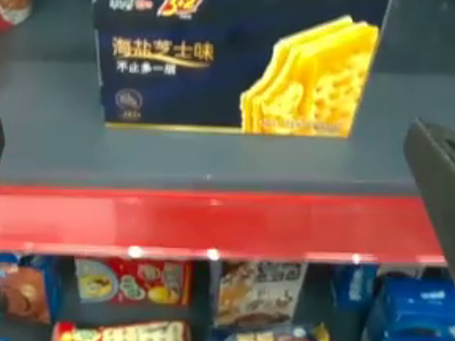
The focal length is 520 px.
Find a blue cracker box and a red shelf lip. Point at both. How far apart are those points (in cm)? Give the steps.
Blue cracker box: pixel (237, 33), depth ≈ 26.5 cm
Red shelf lip: pixel (343, 228), depth ≈ 27.3 cm
Gap in the image plane ≈ 11.7 cm
Depth gap = 27.3 − 26.5 = 0.8 cm
Straight-line distance = √(gap in the image plane² + depth gap²) = √(11.7² + 0.8²) = 11.7 cm
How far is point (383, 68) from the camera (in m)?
0.362
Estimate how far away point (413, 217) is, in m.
0.269
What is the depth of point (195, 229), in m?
0.273
